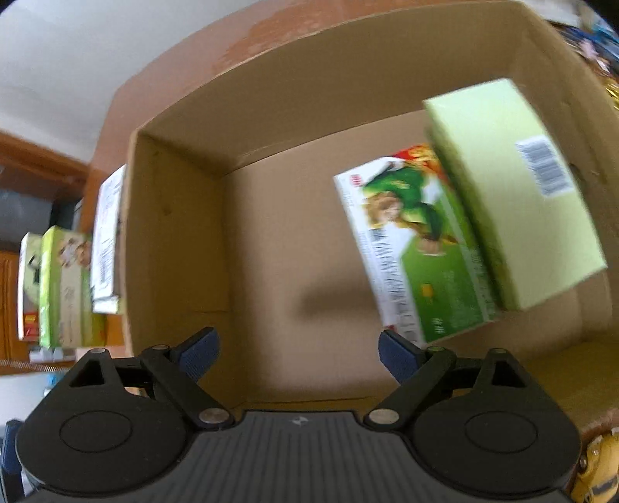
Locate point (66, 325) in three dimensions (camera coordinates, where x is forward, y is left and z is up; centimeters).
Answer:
(25.0, 27.2, -6.6)

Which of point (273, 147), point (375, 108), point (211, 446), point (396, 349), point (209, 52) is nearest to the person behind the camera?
point (211, 446)

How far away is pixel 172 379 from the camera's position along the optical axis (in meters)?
0.071

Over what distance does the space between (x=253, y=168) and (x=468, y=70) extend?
0.181 metres

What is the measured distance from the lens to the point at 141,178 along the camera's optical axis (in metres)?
0.151

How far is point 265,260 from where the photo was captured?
20.8 centimetres

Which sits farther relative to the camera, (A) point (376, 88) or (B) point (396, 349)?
(A) point (376, 88)

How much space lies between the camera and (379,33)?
113 millimetres

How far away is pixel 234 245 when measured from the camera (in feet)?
0.717

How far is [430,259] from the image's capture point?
128 mm

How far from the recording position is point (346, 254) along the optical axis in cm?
18.7

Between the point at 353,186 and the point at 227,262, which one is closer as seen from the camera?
the point at 353,186

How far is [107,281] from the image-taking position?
0.213 metres

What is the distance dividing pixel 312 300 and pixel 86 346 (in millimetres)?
288

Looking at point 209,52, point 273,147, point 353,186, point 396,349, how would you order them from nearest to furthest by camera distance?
point 396,349 → point 353,186 → point 273,147 → point 209,52

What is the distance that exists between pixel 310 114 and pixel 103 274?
0.220m

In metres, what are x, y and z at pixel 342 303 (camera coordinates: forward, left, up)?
(0.184, -0.027, -0.022)

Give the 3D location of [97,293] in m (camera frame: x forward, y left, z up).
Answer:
(0.222, 0.190, -0.022)

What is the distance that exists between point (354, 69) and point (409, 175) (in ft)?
0.242

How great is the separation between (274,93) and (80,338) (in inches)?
13.06

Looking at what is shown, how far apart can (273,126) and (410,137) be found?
0.097 metres

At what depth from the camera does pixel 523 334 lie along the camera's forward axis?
139 mm

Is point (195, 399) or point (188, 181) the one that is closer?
point (195, 399)
